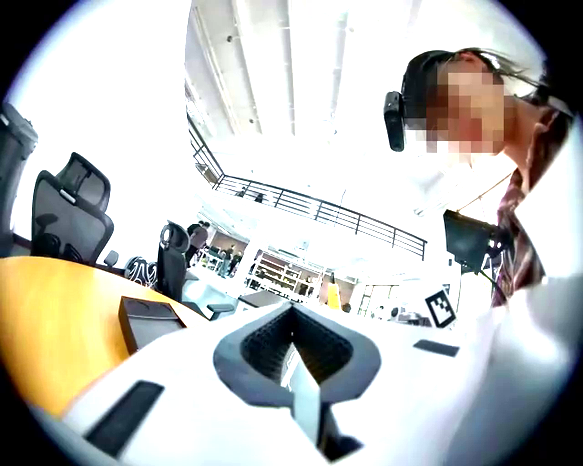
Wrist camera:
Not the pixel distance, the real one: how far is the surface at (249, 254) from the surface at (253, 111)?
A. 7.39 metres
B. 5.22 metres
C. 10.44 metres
B
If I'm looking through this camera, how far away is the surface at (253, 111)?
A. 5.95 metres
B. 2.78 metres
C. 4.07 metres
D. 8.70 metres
C
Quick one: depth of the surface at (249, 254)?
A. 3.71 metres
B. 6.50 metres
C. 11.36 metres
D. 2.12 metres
A
